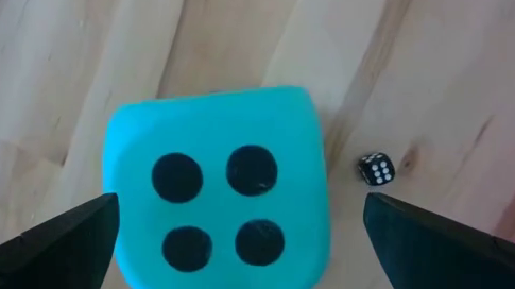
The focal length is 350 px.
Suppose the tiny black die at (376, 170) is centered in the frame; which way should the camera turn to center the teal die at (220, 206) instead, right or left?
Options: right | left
left

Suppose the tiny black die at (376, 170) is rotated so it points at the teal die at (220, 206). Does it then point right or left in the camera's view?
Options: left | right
left

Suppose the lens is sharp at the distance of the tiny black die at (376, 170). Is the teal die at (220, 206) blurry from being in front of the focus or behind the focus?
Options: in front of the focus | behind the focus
in front of the focus

